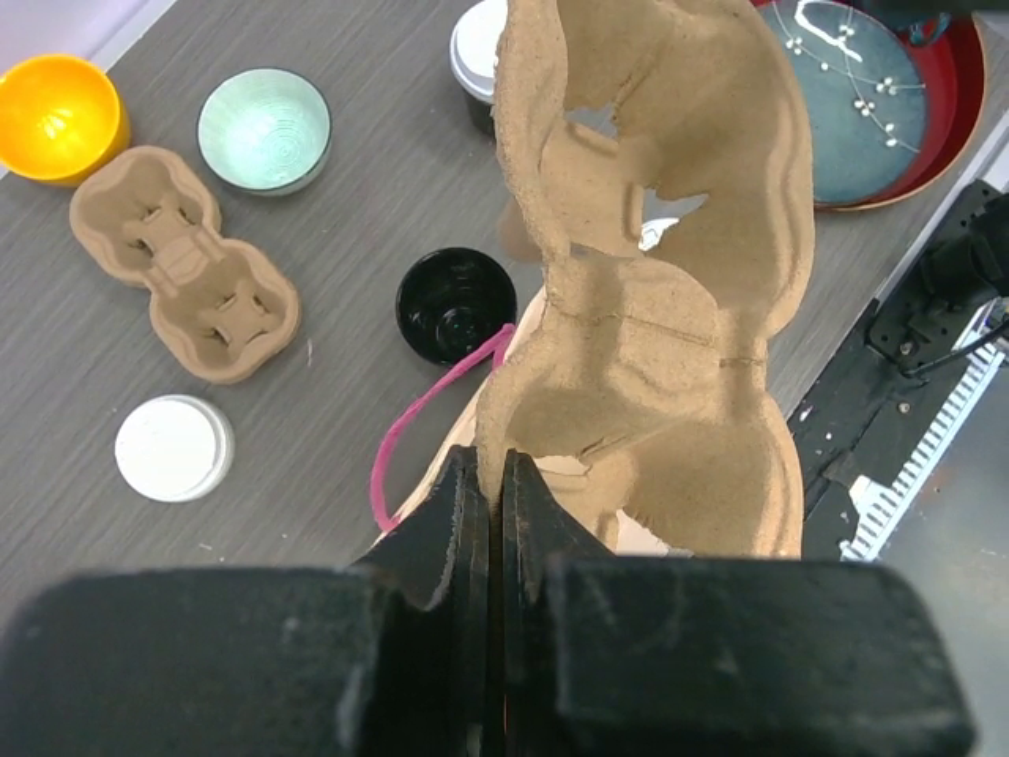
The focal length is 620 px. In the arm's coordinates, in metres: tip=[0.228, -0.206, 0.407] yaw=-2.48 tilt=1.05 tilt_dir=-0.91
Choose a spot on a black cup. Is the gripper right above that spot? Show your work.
Black cup: at (457, 298)
Spot straight below the gripper: (491, 457)
Gap right in the image ≈ -0.028 m
Gap up in the image ≈ 0.143 m
Image right, in the arm's axes = (cos(yaw), sin(yaw)) = (cos(-2.48), sin(-2.48)) = (-0.789, -0.614)
Image up, in the arm's axes = (-sin(yaw), cos(yaw)) = (0.614, -0.789)
Move = gap right × image right + gap up × image up = -0.028 × (-0.789, -0.614) + 0.143 × (0.614, -0.789) = (0.110, -0.096) m
Goal = tip + move = (0.228, -0.206) + (0.110, -0.096) = (0.338, -0.302) m
Distance to move = √(0.110² + (-0.096)²) = 0.146 m
Lined up (within 0.02 m)? 0.146 ≥ 0.02, so no
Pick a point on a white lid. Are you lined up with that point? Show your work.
White lid: at (177, 440)
Spot straight below the gripper: (491, 457)
Gap right in the image ≈ -0.259 m
Gap up in the image ≈ 0.032 m
Image right, in the arm's axes = (cos(yaw), sin(yaw)) = (cos(-2.48), sin(-2.48)) = (-0.789, -0.614)
Image up, in the arm's axes = (-sin(yaw), cos(yaw)) = (0.614, -0.789)
Move = gap right × image right + gap up × image up = -0.259 × (-0.789, -0.614) + 0.032 × (0.614, -0.789) = (0.224, 0.134) m
Goal = tip + move = (0.228, -0.206) + (0.224, 0.134) = (0.452, -0.072) m
Distance to move = √(0.224² + 0.134²) = 0.261 m
Lined up (within 0.02 m)? 0.261 ≥ 0.02, so no
